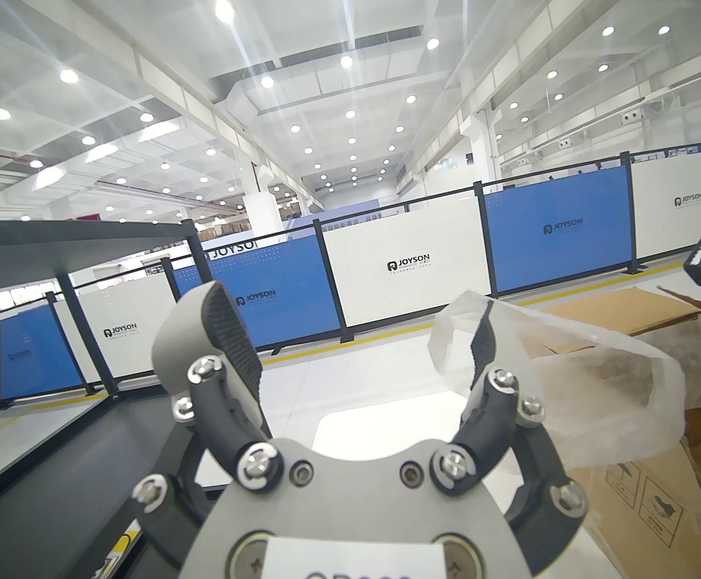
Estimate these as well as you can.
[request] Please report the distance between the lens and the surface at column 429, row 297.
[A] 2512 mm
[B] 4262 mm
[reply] A
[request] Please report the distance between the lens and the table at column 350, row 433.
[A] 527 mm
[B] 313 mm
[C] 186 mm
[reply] A
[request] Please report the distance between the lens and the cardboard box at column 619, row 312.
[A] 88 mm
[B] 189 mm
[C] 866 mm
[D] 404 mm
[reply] D
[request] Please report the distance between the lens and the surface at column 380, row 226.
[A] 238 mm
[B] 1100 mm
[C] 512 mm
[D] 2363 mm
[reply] D
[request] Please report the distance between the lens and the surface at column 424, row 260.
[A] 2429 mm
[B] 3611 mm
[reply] A
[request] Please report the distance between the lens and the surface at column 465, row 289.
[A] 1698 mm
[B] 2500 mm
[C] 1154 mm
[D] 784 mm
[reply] B
